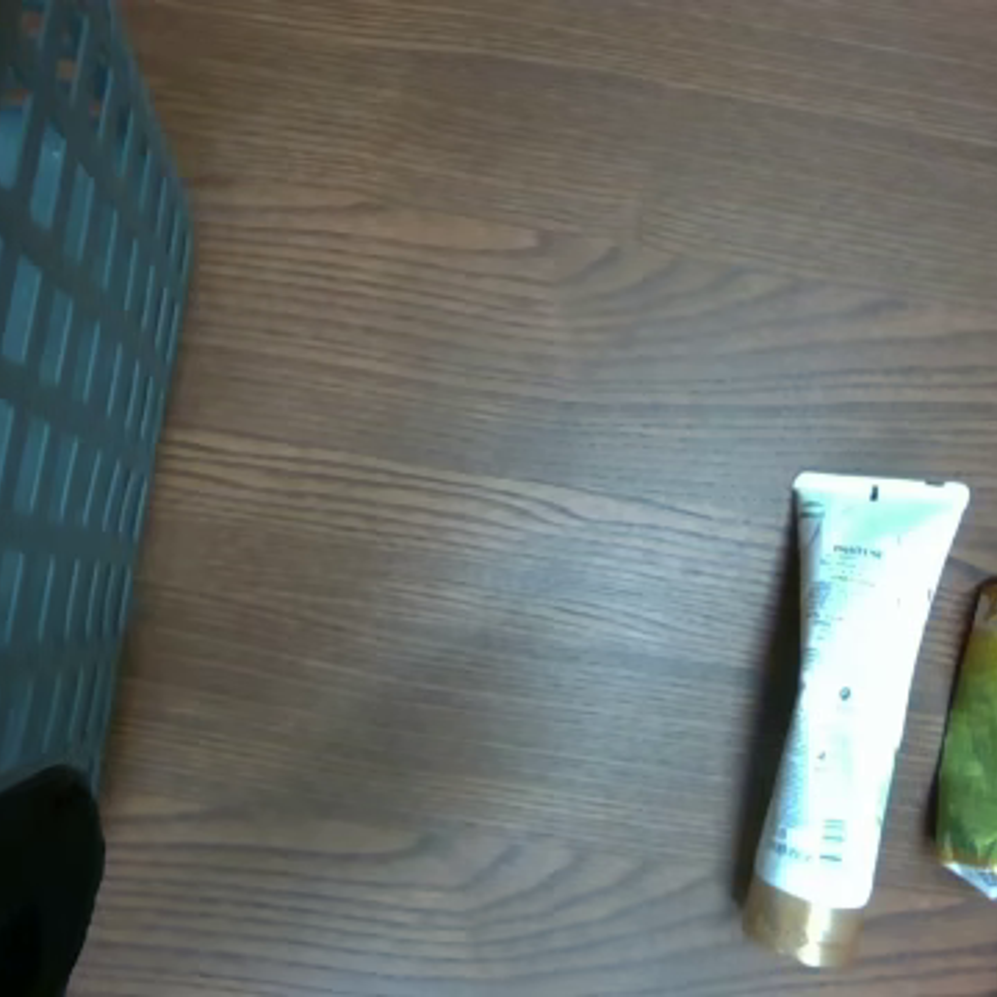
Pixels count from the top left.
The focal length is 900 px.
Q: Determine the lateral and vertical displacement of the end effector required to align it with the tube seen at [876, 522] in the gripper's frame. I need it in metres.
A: right 0.140; down 0.111
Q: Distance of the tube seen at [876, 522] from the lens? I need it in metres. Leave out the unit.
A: 0.397
